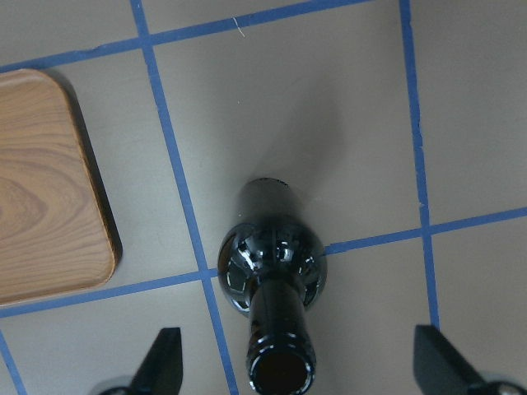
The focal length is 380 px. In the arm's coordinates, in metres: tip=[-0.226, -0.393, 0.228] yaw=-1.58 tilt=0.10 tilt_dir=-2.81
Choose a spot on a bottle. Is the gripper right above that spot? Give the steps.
Bottle: pixel (272, 261)
Where the gripper would land: (293, 327)
Gap right in the image ≈ -0.007 m
Gap up in the image ≈ 0.007 m
Image right, in the arm's axes = (cos(yaw), sin(yaw)) = (cos(-1.58), sin(-1.58)) = (-0.009, -1.000)
Image up, in the arm's axes = (-sin(yaw), cos(yaw)) = (1.000, -0.009)
Move = gap right × image right + gap up × image up = -0.007 × (-0.009, -1.000) + 0.007 × (1.000, -0.009) = (0.007, 0.007) m
Target = tip + move = (-0.226, -0.393) + (0.007, 0.007) = (-0.219, -0.386) m
Distance to move = √(0.007² + 0.007²) = 0.010 m
Lined up (within 0.02 m)? 0.010 < 0.02, so yes
